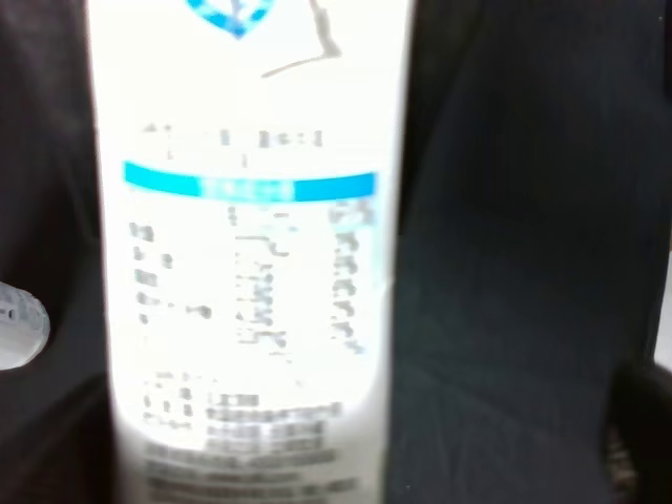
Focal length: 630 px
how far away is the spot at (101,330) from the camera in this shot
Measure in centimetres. Roughly 38.9 centimetres.
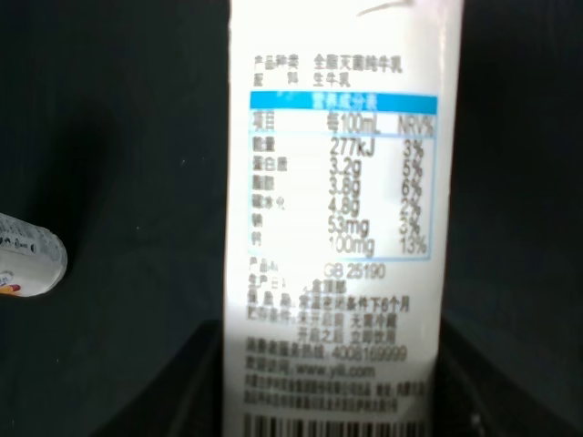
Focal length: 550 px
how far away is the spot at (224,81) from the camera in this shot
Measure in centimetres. Roughly 41.1 centimetres.
